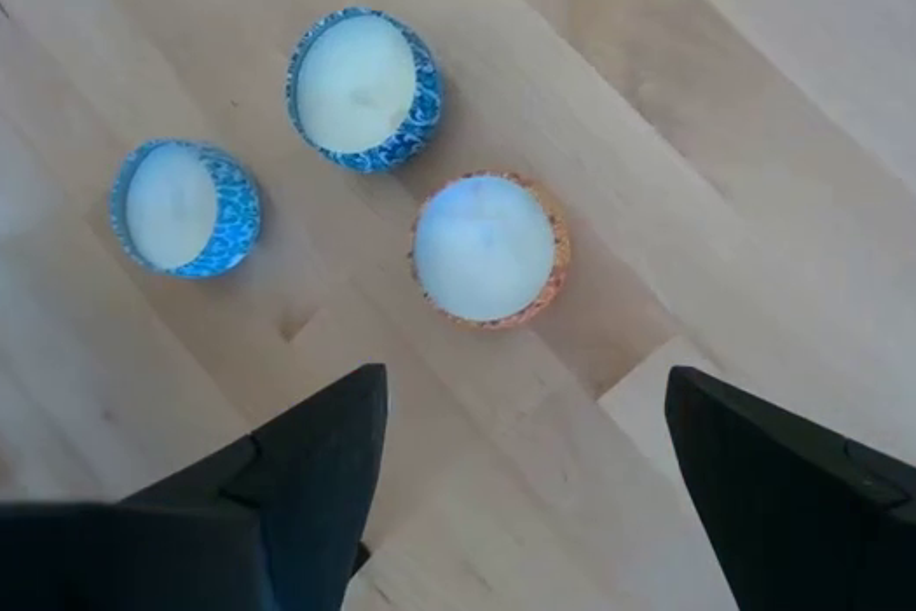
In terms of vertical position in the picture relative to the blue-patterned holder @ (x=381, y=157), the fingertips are further down.
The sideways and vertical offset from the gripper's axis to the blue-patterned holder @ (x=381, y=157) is 5.1 centimetres left and 2.7 centimetres up.
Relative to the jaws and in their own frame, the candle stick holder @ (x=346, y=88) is 6.6 centimetres left, 5.4 centimetres up and 14.9 centimetres forward.
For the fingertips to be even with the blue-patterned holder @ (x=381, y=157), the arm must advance 13.7 centimetres.
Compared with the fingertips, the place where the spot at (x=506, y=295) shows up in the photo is higher.
